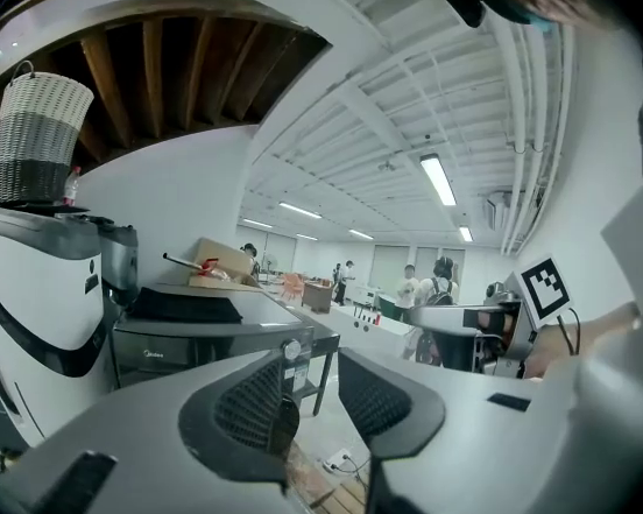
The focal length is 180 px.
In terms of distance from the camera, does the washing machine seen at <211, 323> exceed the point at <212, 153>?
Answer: No.
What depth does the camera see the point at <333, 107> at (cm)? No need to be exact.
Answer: About 152 cm.
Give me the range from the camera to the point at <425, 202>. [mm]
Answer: About 3155 mm.
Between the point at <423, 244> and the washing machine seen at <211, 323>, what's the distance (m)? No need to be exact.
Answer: About 6.30 m.
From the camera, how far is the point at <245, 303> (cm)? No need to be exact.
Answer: About 71 cm.
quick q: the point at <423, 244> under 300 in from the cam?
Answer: Yes.
